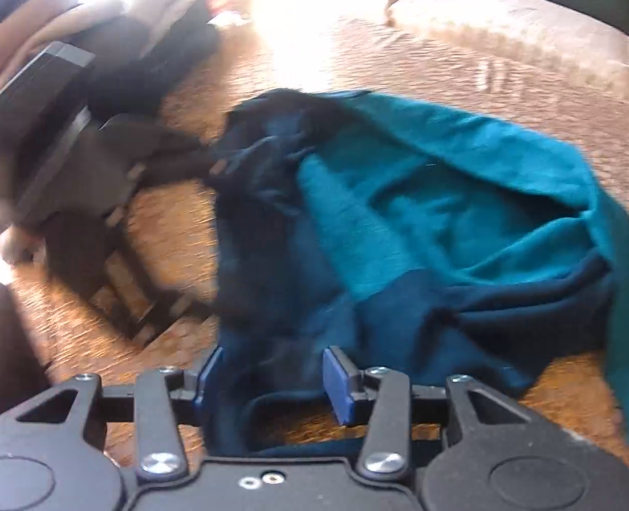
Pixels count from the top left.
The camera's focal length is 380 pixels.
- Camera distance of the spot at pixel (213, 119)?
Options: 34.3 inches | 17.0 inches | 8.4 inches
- 17.0 inches
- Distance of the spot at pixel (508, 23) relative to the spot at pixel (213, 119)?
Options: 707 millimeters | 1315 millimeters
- 707 millimeters
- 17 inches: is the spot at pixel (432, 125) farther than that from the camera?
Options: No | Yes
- No
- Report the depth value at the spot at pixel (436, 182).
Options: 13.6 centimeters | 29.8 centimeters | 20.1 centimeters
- 29.8 centimeters
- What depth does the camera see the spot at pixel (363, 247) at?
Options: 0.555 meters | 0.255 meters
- 0.255 meters
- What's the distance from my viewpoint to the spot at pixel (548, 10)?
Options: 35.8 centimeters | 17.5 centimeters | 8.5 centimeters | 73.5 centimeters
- 73.5 centimeters
